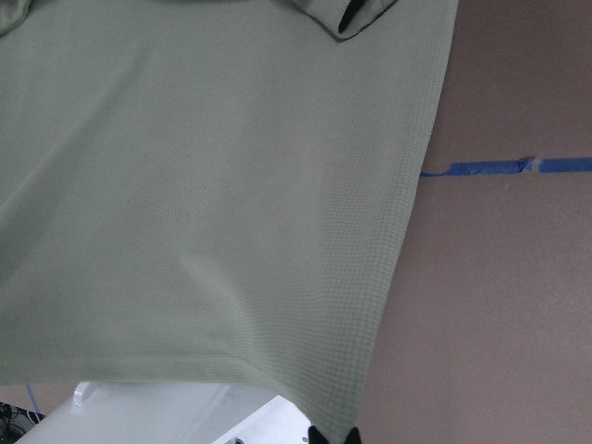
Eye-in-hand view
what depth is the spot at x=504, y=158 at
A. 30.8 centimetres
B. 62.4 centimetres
A. 30.8 centimetres
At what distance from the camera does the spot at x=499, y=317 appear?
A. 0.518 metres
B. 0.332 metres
B. 0.332 metres
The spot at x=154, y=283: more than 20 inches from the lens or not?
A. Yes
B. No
B. No
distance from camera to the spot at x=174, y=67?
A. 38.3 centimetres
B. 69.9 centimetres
A. 38.3 centimetres
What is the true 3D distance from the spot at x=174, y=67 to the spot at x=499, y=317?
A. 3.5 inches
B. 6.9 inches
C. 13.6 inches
C. 13.6 inches
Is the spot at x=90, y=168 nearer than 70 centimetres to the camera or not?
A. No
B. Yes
B. Yes
